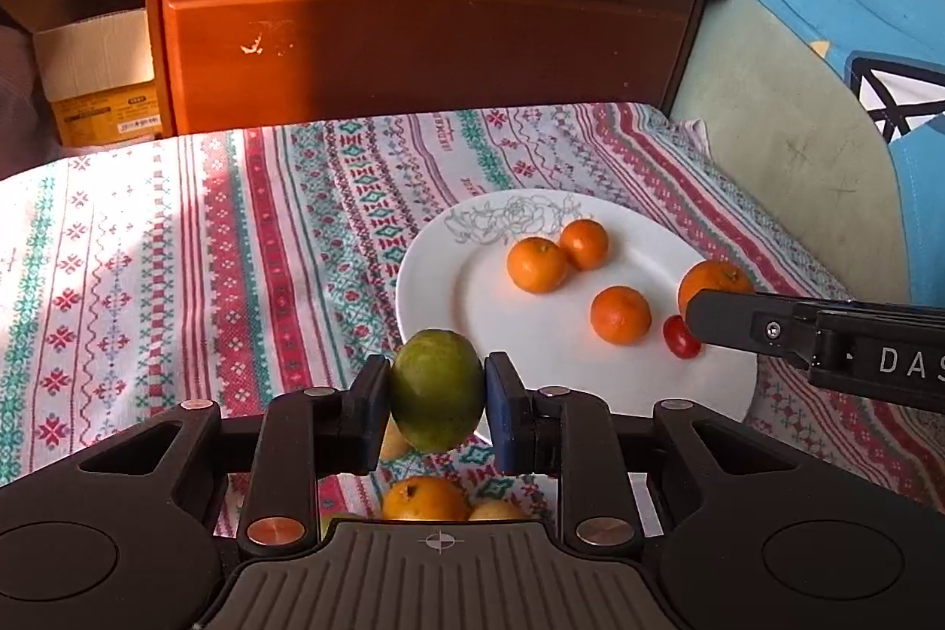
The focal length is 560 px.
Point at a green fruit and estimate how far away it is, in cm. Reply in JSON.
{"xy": [439, 394], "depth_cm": 13.3}
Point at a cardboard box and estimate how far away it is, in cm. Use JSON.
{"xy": [95, 67], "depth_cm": 43.6}
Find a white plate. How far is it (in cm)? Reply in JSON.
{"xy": [455, 284], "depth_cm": 30.5}
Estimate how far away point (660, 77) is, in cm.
48.9
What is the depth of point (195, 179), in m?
0.348
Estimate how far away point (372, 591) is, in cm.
5.0
